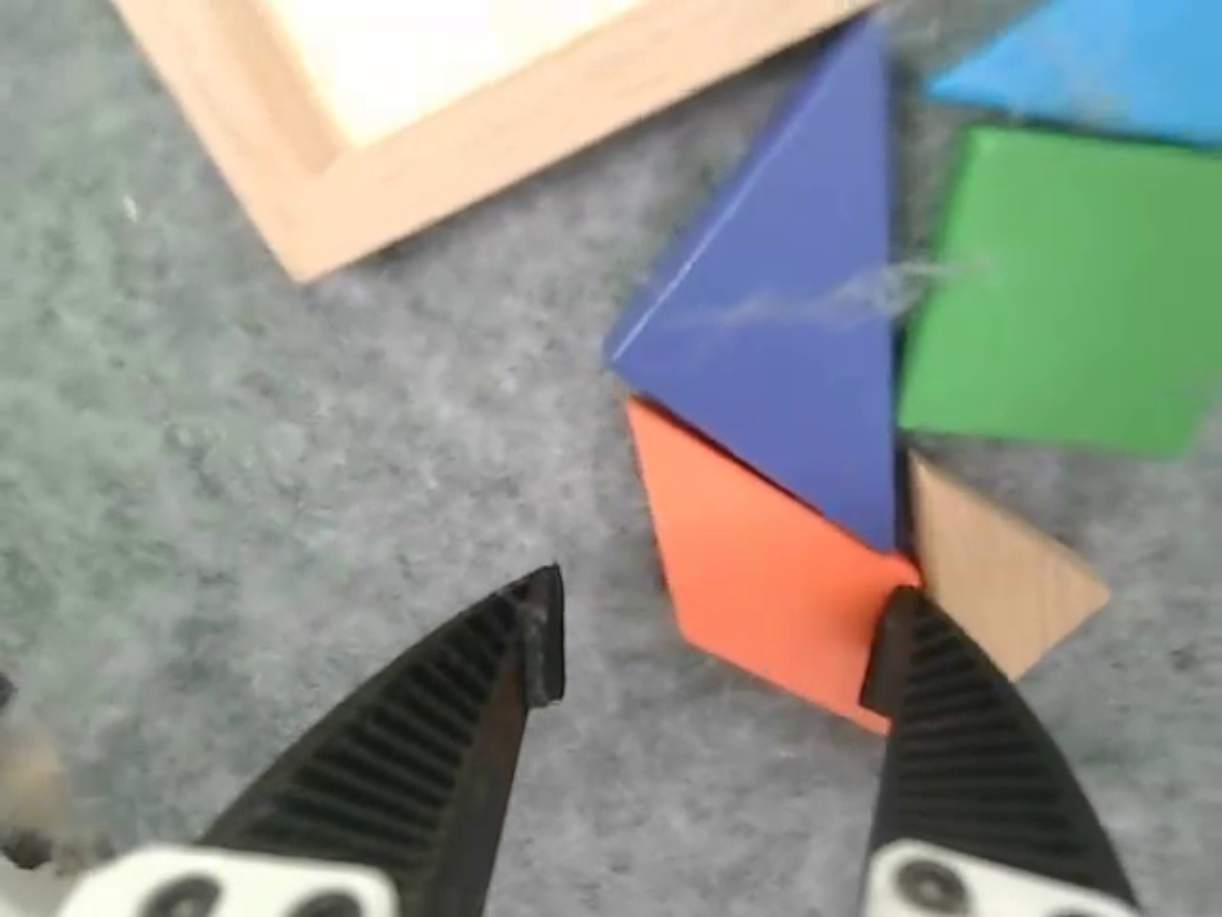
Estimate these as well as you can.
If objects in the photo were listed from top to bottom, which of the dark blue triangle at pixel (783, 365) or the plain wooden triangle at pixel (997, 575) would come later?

the plain wooden triangle

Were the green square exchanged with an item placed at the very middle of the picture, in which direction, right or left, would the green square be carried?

left

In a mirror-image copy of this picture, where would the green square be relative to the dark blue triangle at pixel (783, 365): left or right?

left

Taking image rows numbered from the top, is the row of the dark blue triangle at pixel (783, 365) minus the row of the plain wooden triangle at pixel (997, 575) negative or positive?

negative

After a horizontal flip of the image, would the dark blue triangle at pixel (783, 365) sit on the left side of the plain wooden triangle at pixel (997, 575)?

no

